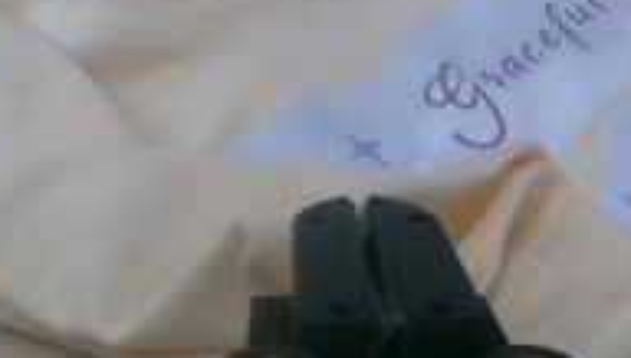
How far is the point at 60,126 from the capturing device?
0.575ft

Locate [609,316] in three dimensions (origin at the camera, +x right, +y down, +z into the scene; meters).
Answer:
(0.037, 0.017, 0.090)

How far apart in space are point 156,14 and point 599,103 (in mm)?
132

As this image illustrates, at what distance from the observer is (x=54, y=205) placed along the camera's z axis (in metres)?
0.148

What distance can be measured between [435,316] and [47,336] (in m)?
0.101

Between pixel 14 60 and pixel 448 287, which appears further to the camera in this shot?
pixel 14 60

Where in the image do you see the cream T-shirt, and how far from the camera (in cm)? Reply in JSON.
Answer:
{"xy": [514, 18], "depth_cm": 22.6}

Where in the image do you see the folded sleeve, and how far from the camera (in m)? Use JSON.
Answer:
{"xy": [90, 228], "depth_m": 0.141}

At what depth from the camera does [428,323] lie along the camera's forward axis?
0.077 metres

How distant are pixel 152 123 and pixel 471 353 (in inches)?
5.37

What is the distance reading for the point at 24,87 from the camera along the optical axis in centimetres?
18.1

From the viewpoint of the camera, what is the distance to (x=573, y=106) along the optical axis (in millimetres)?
202

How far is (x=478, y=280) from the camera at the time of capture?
114 mm

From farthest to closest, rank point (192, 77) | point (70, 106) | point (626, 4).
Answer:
point (626, 4) → point (192, 77) → point (70, 106)

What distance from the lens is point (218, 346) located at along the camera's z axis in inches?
4.97

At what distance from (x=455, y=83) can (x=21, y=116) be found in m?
0.118

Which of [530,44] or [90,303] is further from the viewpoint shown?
[530,44]

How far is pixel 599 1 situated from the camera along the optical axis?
9.09 inches

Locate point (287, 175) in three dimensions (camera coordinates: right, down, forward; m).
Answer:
(-0.006, -0.001, 0.141)
